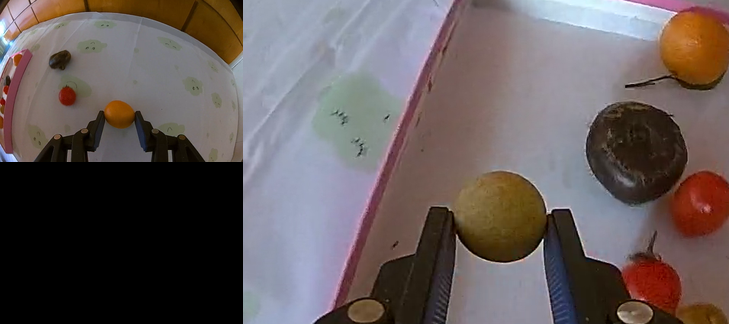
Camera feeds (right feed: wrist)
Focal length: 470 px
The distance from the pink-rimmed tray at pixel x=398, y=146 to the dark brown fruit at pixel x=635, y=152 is 95 mm.
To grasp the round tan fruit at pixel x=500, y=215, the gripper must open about 22 mm.
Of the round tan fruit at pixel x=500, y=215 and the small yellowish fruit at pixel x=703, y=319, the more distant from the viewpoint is the small yellowish fruit.
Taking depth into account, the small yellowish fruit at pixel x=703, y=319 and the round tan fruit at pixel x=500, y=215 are 92 mm apart.
